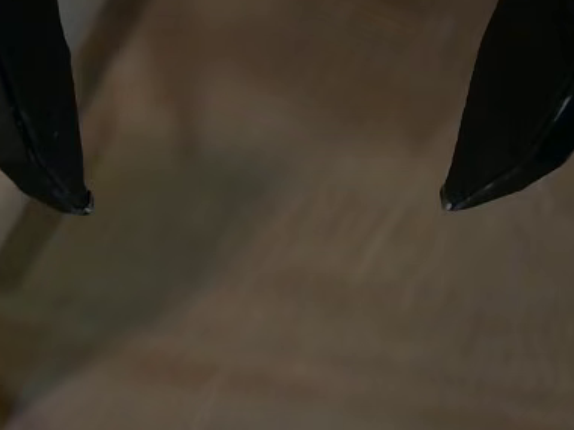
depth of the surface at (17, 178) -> 9.3 centimetres.
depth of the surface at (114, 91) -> 17.8 centimetres.
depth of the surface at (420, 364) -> 28.1 centimetres.
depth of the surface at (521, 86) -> 9.0 centimetres.
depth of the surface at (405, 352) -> 27.4 centimetres.
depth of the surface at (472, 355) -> 28.0 centimetres.
